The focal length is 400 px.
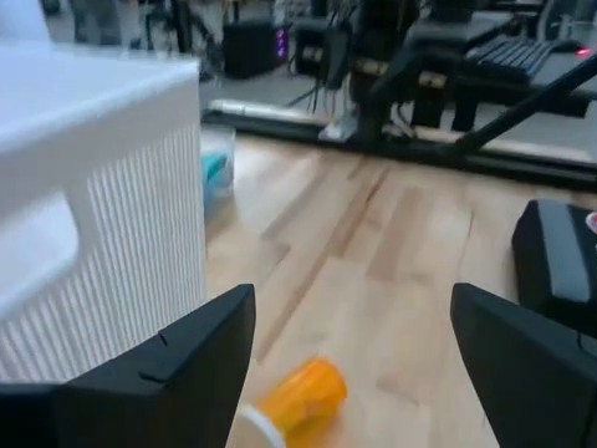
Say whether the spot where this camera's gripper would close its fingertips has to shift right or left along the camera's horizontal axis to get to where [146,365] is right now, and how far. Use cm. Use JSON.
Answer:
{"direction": "left", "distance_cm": 3.9}

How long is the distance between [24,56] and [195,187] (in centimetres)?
13.1

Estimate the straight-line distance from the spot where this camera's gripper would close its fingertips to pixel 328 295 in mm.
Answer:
269

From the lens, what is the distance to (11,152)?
0.141 m

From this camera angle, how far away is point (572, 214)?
0.371 meters

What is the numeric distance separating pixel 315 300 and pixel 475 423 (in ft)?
0.529

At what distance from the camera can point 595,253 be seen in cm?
31.6

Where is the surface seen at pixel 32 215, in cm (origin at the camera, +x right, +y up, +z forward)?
(-10.0, 0.3, 15.6)

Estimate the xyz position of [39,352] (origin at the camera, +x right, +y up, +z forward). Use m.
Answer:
(-0.113, -0.056, 0.180)

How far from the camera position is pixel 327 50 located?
0.451 metres

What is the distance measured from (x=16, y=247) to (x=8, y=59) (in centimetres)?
16.3

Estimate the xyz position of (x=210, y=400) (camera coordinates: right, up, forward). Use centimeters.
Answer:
(-1.6, -3.2, 7.4)

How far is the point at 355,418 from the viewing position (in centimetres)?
26.6

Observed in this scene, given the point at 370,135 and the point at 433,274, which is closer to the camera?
the point at 433,274

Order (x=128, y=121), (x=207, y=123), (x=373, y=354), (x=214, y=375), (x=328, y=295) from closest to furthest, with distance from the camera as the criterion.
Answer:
(x=214, y=375) → (x=128, y=121) → (x=373, y=354) → (x=328, y=295) → (x=207, y=123)

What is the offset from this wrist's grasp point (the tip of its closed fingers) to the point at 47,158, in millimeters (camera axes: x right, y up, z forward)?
(-109, 45, 46)

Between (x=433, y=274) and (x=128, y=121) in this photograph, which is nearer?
(x=128, y=121)

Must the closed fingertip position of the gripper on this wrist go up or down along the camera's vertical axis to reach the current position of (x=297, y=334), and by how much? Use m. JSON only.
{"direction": "down", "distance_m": 0.071}

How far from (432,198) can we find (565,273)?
25.2 cm

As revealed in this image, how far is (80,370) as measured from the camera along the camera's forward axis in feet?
0.685

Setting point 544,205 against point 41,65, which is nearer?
point 41,65

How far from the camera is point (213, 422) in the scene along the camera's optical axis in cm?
7.6

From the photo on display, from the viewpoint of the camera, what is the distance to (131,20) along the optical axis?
12.152 ft

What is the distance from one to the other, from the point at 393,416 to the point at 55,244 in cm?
22.6

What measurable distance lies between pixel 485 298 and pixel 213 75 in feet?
15.942

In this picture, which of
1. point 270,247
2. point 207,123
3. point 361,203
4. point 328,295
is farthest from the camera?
point 207,123

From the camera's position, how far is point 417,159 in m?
0.624
